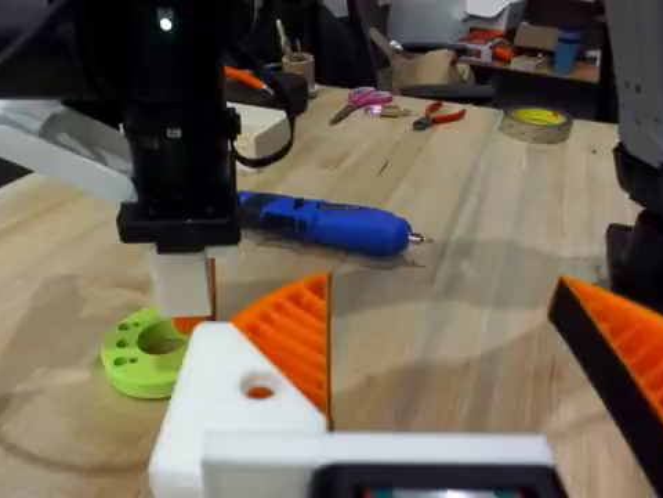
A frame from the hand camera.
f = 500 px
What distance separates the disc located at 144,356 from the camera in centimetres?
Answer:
35.8cm
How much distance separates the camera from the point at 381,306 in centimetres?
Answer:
44.5cm
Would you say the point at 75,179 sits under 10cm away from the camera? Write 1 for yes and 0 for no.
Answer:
0
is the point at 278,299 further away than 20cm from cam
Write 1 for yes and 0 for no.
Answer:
0
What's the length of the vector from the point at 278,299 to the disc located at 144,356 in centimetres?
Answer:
22.7cm
